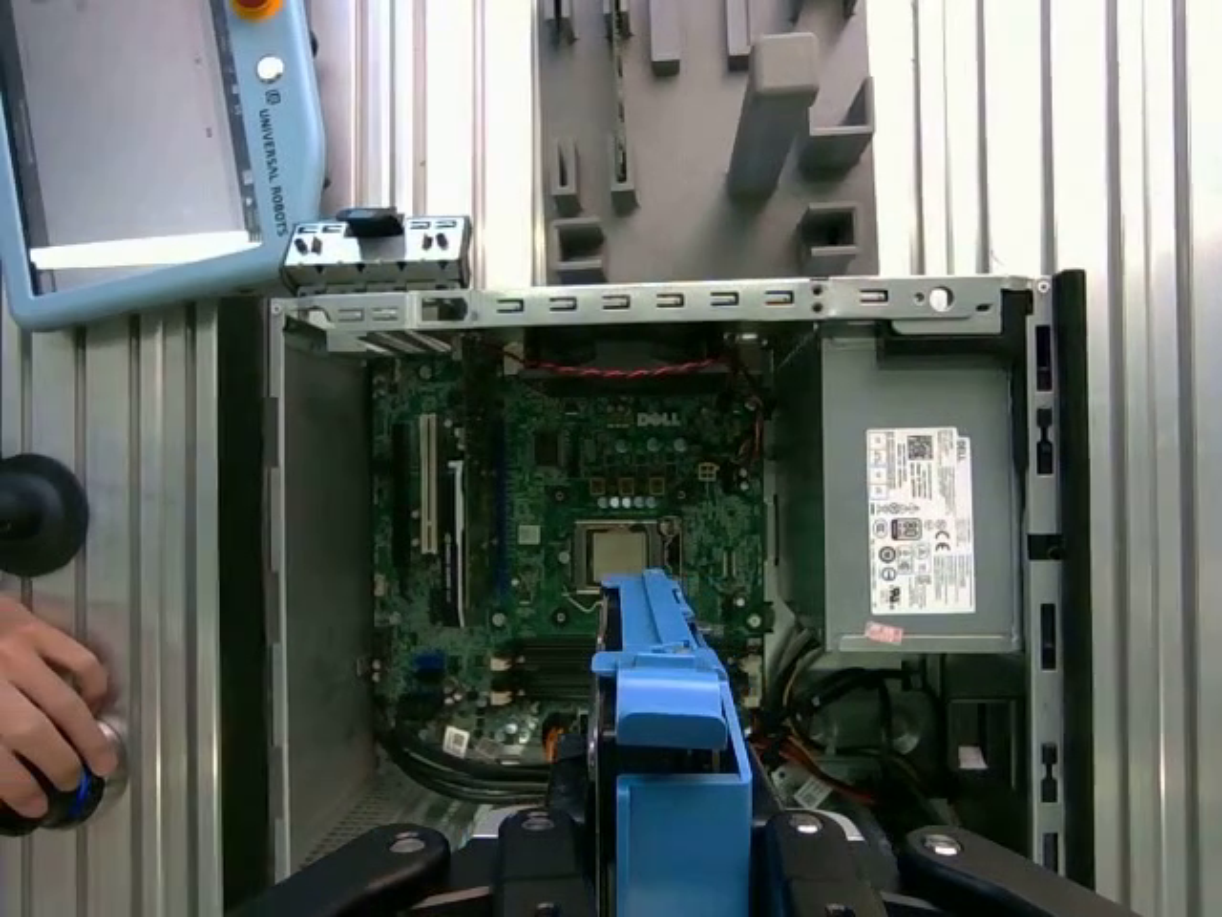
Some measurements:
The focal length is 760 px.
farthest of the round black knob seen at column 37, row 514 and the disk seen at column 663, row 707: the round black knob
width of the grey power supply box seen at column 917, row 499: 7.9cm
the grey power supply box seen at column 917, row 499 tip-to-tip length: 12.2cm
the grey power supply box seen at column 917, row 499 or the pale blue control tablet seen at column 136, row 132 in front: the grey power supply box
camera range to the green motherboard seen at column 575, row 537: 46.0cm
